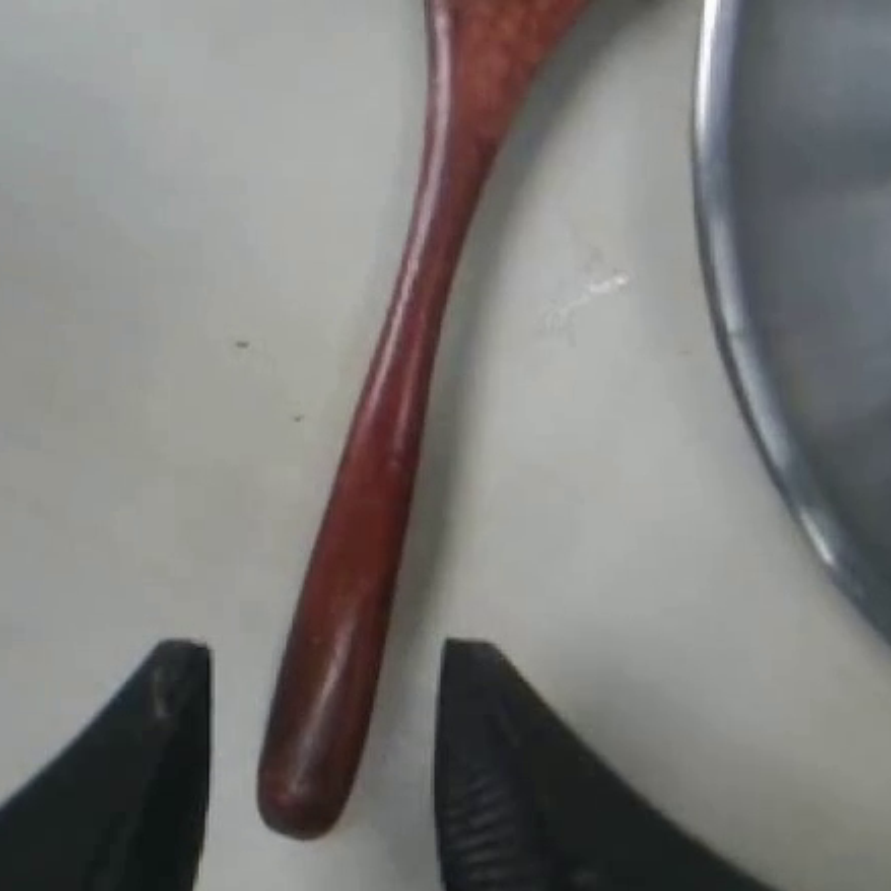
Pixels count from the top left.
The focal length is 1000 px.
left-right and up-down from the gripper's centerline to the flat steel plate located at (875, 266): 7.7cm right; 4.6cm up
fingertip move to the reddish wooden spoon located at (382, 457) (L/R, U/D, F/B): 0.8cm right; 2.1cm up; 3.0cm forward
